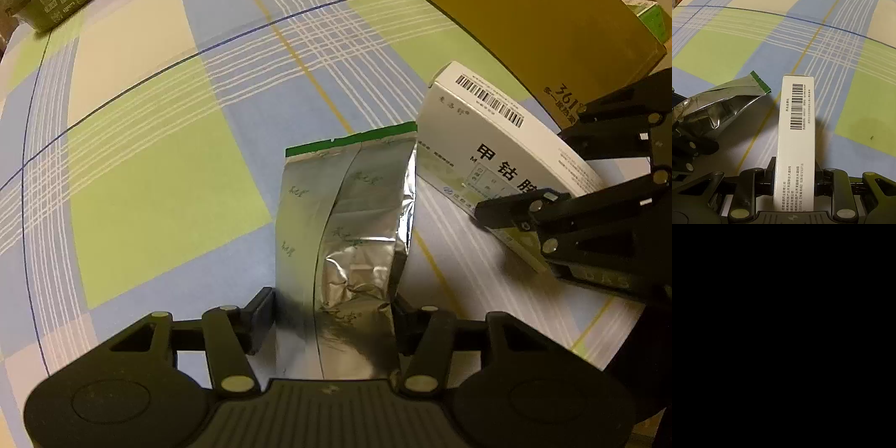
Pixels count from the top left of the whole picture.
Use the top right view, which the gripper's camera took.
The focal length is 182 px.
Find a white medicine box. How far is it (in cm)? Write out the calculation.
Location: (795, 134)
Endpoints: (777, 142), (815, 144)
Size in the image = √((815 − 777)² + (144 − 142)²) = 38 px
Real size ≈ 2.1 cm
Depth = focal length × real size / size in the image = 182 × 2.1 / 38 = 10.1 cm
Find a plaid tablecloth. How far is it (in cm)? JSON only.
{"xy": [735, 52], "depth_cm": 25.1}
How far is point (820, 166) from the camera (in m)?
0.178
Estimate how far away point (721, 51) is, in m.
0.255
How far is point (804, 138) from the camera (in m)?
0.103
